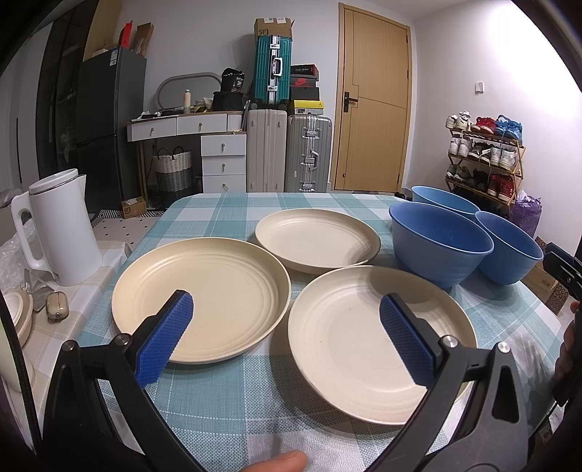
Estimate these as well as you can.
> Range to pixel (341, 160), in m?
around 2.27 m
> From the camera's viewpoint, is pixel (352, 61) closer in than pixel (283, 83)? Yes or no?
no
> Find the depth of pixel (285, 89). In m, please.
around 1.50 m
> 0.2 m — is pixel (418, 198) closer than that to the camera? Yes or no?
no
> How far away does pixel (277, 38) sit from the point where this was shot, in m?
around 1.27 m
